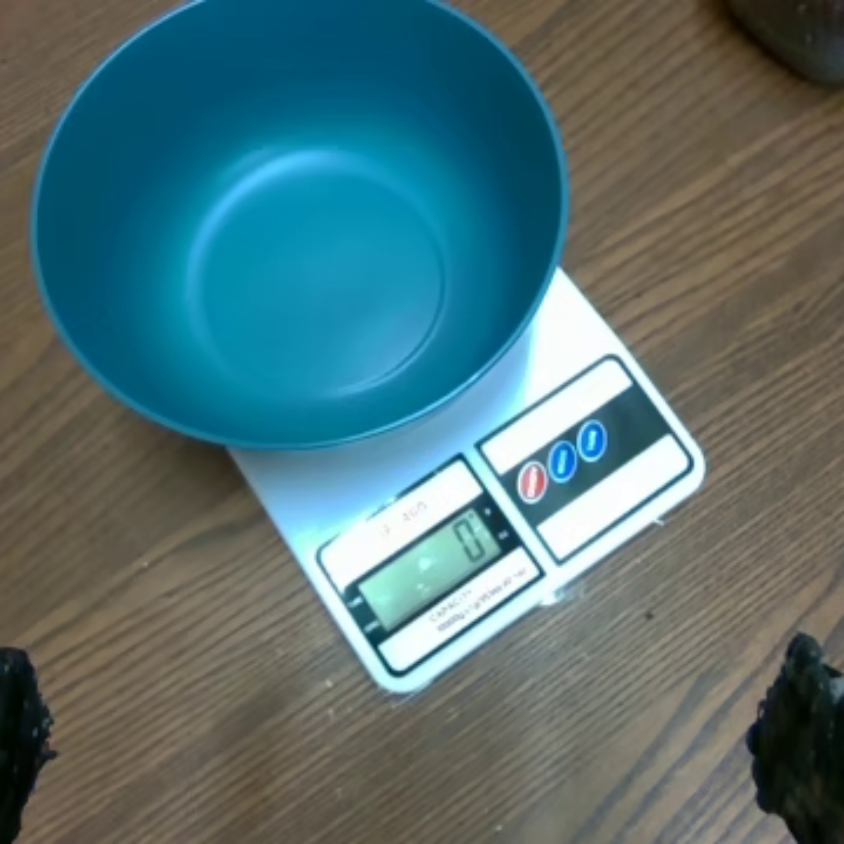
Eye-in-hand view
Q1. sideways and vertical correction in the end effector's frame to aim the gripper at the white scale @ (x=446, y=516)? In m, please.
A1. Right 0.012 m, down 0.087 m.

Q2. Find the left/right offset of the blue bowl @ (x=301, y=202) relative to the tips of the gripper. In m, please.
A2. Left 0.046 m.

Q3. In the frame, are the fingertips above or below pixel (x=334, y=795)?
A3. Above.

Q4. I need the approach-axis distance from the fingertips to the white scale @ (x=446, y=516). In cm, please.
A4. 17.4 cm.

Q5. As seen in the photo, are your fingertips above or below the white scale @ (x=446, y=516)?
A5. Below.

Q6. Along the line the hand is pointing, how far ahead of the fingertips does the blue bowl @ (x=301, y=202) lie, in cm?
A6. 24.5 cm.

